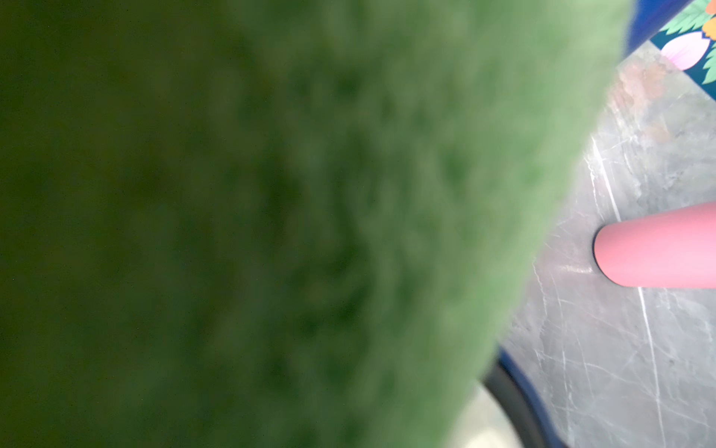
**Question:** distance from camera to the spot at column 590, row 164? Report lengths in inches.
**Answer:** 11.8in

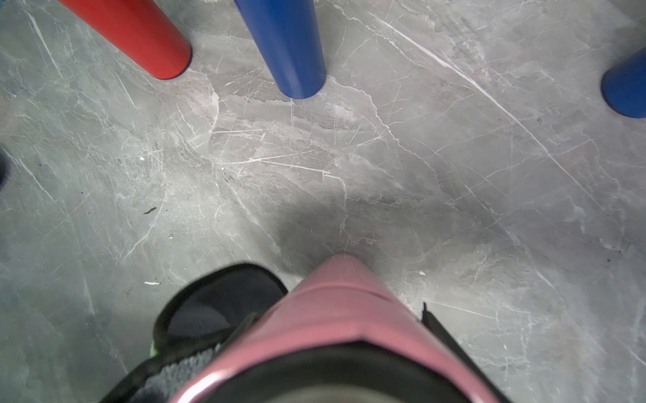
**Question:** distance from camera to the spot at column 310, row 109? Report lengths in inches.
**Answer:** 10.4in

